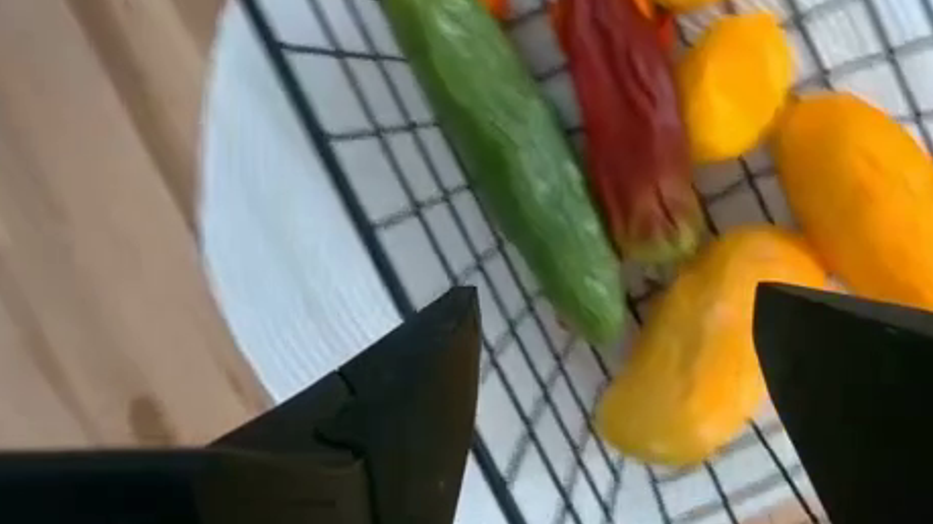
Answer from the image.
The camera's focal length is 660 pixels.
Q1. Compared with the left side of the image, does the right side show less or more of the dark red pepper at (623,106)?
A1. more

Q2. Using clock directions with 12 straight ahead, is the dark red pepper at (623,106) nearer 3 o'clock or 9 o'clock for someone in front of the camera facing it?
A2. 9 o'clock

